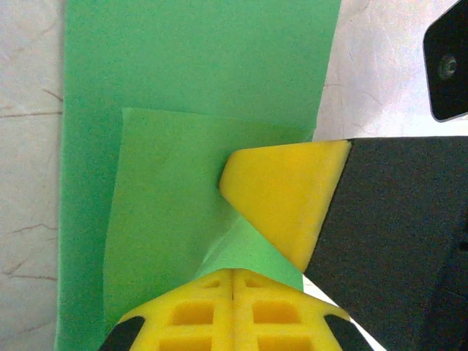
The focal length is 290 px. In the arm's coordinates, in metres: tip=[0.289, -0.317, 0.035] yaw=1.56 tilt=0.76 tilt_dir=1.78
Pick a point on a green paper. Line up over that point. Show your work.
Green paper: pixel (170, 212)
Spot straight below the gripper: (204, 265)
Error right in the image ≈ -0.012 m
Error up in the image ≈ 0.025 m
Image right, in the arm's axes = (cos(yaw), sin(yaw)) = (cos(1.56), sin(1.56)) = (0.011, 1.000)
Image up, in the arm's axes = (-sin(yaw), cos(yaw)) = (-1.000, 0.011)
Move = error right × image right + error up × image up = -0.012 × (0.011, 1.000) + 0.025 × (-1.000, 0.011) = (-0.025, -0.012) m
Target = tip + move = (0.289, -0.317) + (-0.025, -0.012) = (0.264, -0.329) m
Distance to move = √((-0.025)² + (-0.012)²) = 0.028 m
Lined up before the move (within 0.02 m)? 0.028 ≥ 0.02, so no
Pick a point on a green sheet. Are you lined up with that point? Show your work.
Green sheet: pixel (241, 58)
Spot straight below the gripper: (204, 265)
Error right in the image ≈ 0.016 m
Error up in the image ≈ 0.069 m
Image right, in the arm's axes = (cos(yaw), sin(yaw)) = (cos(1.56), sin(1.56)) = (0.011, 1.000)
Image up, in the arm's axes = (-sin(yaw), cos(yaw)) = (-1.000, 0.011)
Move = error right × image right + error up × image up = 0.016 × (0.011, 1.000) + 0.069 × (-1.000, 0.011) = (-0.069, 0.017) m
Target = tip + move = (0.289, -0.317) + (-0.069, 0.017) = (0.220, -0.300) m
Distance to move = √((-0.069)² + 0.017²) = 0.071 m
Lined up (within 0.02 m)? 0.071 ≥ 0.02, so no
